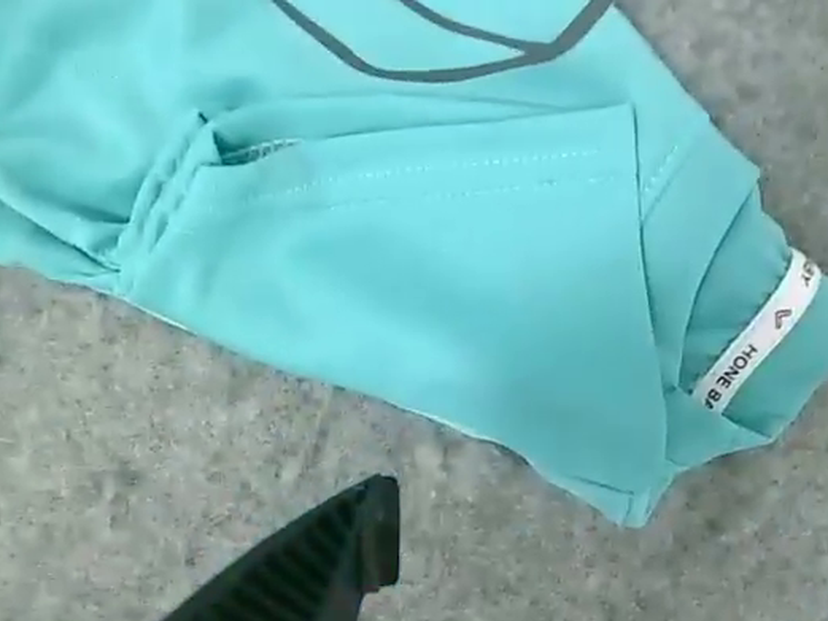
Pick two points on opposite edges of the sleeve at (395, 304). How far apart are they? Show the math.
Actual span ≈ 12.8 cm
Endpoints: (153, 313), (646, 296)
Apparent span = √((646 − 153)² + (313 − 296)²) = 493 px
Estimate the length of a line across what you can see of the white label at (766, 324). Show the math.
Actual span ≈ 4.7 cm
Endpoints: (708, 408), (810, 262)
Apparent span = √((810 − 708)² + (408 − 262)²) = 178 px
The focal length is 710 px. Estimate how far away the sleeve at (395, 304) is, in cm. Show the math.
Distance from the camera = focal length × actual span ÷ apparent span = 710 × 12.8 ÷ 493 = 18.4 cm
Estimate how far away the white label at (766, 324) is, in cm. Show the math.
Distance from the camera = focal length × actual span ÷ apparent span = 710 × 4.7 ÷ 178 = 18.7 cm
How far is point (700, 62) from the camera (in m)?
0.20
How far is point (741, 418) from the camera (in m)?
0.20
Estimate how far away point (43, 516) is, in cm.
20.3
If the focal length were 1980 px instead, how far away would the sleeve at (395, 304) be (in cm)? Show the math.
Distance from the camera = focal length × actual span ÷ apparent span = 1980 × 12.8 ÷ 493 = 51.4 cm
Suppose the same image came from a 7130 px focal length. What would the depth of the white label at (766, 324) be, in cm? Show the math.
Distance from the camera = focal length × actual span ÷ apparent span = 7130 × 4.7 ÷ 178 = 188.3 cm
